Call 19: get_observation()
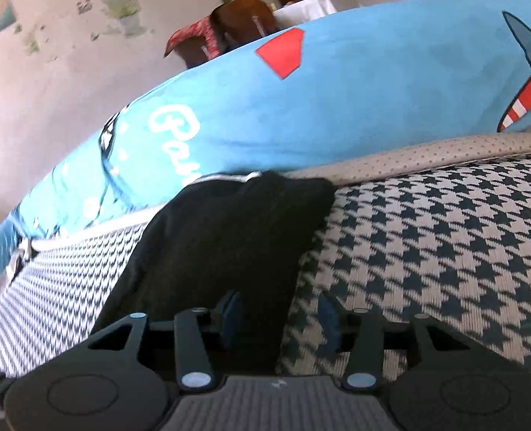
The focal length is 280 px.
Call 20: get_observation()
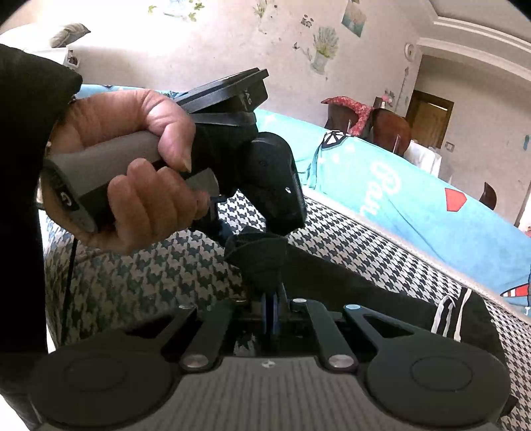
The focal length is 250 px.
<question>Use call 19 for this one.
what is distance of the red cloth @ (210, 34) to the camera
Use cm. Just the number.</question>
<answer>121.6</answer>
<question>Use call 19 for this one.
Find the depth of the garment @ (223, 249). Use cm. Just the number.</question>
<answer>21.9</answer>
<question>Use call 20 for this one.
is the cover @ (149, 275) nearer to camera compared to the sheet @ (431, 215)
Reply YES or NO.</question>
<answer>YES.</answer>
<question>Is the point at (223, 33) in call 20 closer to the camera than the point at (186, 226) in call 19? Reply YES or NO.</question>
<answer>NO.</answer>
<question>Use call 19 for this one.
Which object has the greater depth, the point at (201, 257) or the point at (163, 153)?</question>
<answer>point at (163, 153)</answer>
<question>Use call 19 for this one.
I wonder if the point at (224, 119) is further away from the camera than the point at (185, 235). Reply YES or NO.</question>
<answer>YES.</answer>
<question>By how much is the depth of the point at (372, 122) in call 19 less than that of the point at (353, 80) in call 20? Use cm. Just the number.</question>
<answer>165.4</answer>
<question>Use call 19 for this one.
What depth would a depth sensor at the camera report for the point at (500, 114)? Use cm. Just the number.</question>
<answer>19.6</answer>
